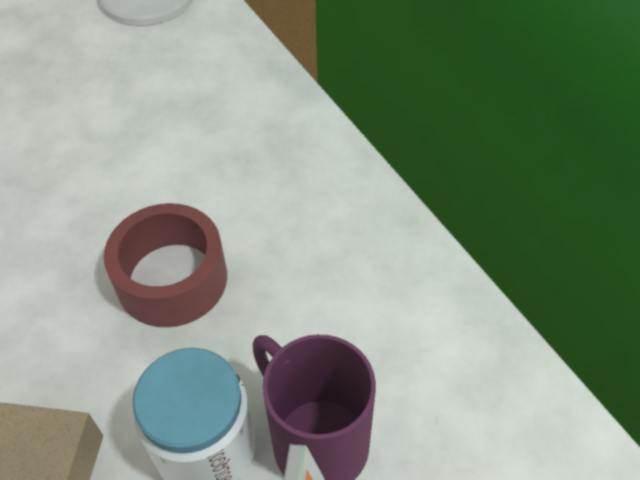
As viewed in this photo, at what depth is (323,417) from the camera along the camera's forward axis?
23.27 inches

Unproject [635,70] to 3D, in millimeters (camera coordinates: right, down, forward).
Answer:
(302, -162, 713)

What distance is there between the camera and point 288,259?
68.6cm

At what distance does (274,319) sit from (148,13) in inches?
17.26

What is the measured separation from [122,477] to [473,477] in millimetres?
267

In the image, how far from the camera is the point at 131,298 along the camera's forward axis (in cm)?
61.6

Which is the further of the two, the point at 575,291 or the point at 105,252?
the point at 575,291

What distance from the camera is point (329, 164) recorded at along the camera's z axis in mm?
754

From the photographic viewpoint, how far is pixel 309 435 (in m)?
0.473

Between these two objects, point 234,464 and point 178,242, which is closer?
point 234,464

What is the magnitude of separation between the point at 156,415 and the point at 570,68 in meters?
0.562

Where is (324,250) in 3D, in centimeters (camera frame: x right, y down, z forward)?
(0.4, 1.0, 69.1)

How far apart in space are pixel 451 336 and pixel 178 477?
254 mm

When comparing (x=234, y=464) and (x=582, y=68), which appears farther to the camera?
(x=582, y=68)

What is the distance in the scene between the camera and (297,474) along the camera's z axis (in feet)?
1.133

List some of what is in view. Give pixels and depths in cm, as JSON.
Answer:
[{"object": "mug", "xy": [318, 401], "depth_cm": 59.9}]

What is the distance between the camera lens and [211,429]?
488mm

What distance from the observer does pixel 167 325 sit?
643 millimetres
